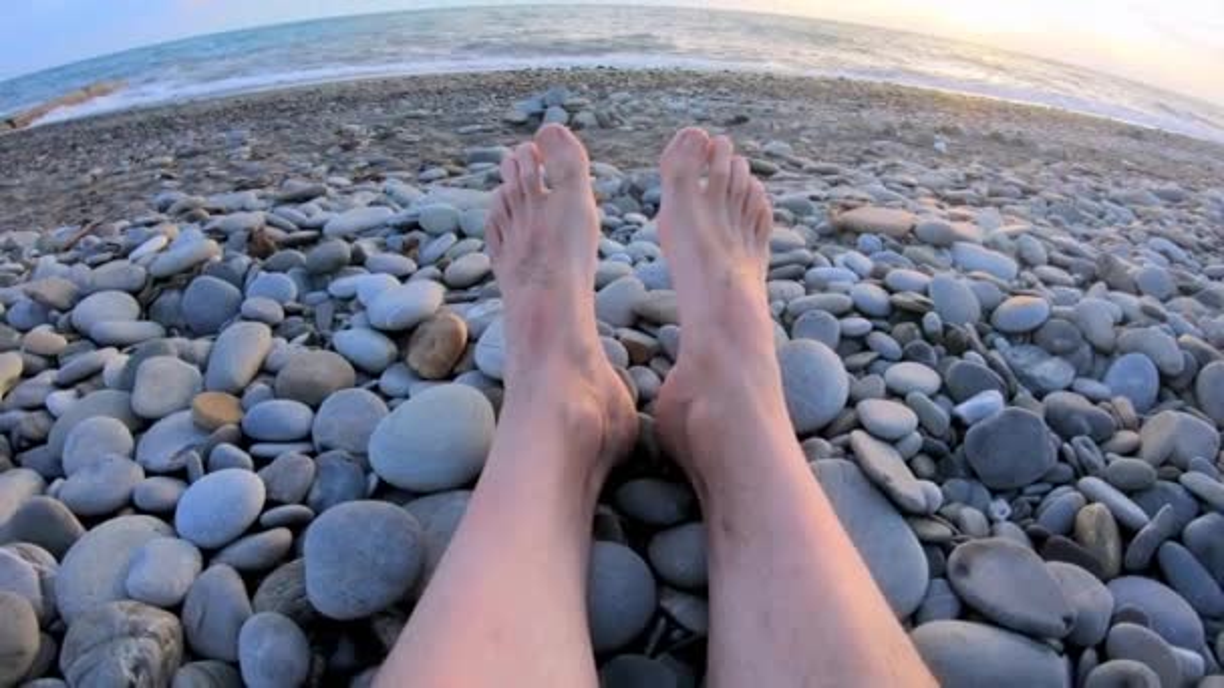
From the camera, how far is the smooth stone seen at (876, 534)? 60.5 centimeters
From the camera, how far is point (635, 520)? 62.4 centimeters
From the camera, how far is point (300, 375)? 71.7 centimeters
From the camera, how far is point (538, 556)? 52.9 centimeters
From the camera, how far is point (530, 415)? 61.1 centimeters
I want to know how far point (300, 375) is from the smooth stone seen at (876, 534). 40.0 centimeters
